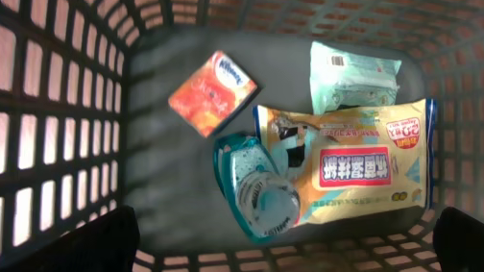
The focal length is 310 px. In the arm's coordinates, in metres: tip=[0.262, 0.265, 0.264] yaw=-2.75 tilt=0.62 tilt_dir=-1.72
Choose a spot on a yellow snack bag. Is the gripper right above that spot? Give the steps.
Yellow snack bag: pixel (352, 154)
Spot straight below the gripper: (218, 174)
Offset right in the image: about 0.153 m
Offset up in the image: about 0.007 m
Image right, in the arm's axes = (cos(yaw), sin(yaw)) = (cos(-2.75), sin(-2.75)) = (-0.924, -0.382)
Image up, in the arm's axes = (-sin(yaw), cos(yaw)) = (0.382, -0.924)
Move = offset right * image right + offset up * image up = 0.153 * (-0.924, -0.382) + 0.007 * (0.382, -0.924) = (-0.139, -0.065) m
New position = tip + move = (0.262, 0.265) + (-0.139, -0.065) = (0.123, 0.200) m
Length of the move = sqrt((-0.139)^2 + (-0.065)^2) = 0.153 m
Lined up (within 0.02 m)? 0.153 >= 0.02, so no
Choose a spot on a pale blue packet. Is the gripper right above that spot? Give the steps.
Pale blue packet: pixel (352, 80)
Spot straight below the gripper: (218, 174)
Offset right in the image: about 0.159 m
Offset up in the image: about 0.088 m
Image right, in the arm's axes = (cos(yaw), sin(yaw)) = (cos(-2.75), sin(-2.75)) = (-0.924, -0.382)
Image up, in the arm's axes = (-sin(yaw), cos(yaw)) = (0.382, -0.924)
Move = offset right * image right + offset up * image up = 0.159 * (-0.924, -0.382) + 0.088 * (0.382, -0.924) = (-0.113, -0.142) m
New position = tip + move = (0.262, 0.265) + (-0.113, -0.142) = (0.149, 0.123) m
Length of the move = sqrt((-0.113)^2 + (-0.142)^2) = 0.181 m
Lined up (within 0.02 m)? 0.181 >= 0.02, so no
